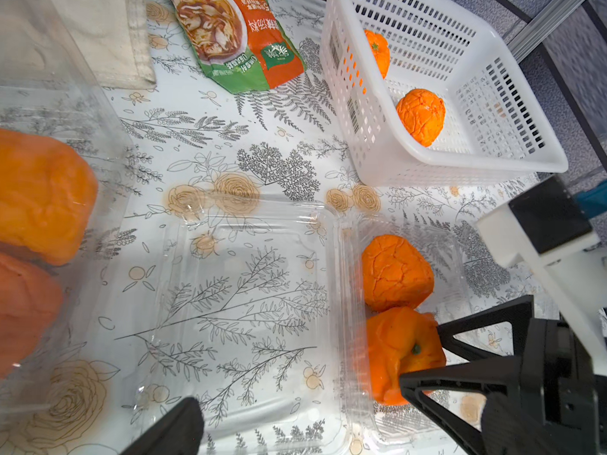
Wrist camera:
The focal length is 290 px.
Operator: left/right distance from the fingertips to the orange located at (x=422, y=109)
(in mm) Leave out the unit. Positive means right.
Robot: +100
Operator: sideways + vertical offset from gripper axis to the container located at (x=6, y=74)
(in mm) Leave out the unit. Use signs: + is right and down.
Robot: -233, -95
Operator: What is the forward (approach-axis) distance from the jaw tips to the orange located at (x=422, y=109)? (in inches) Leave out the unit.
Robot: 12.5
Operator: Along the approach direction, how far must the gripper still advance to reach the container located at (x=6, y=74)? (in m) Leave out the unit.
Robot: 0.169
